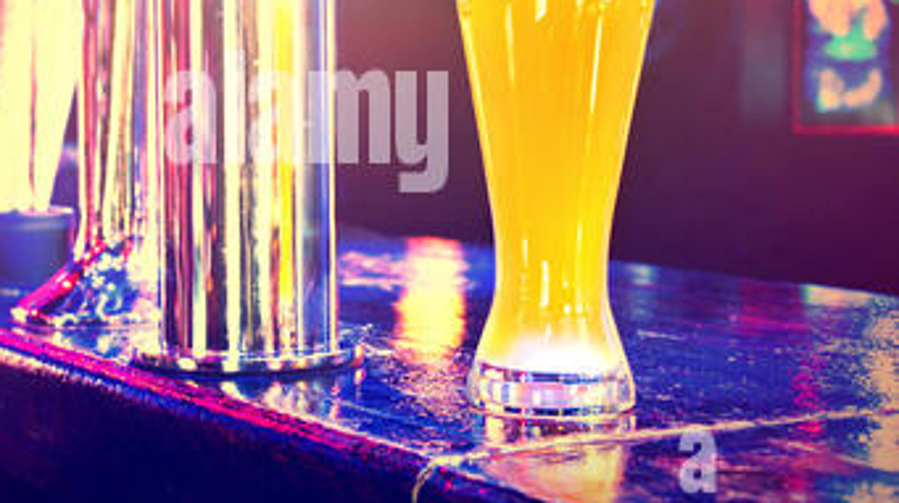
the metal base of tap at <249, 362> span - 4 inches.
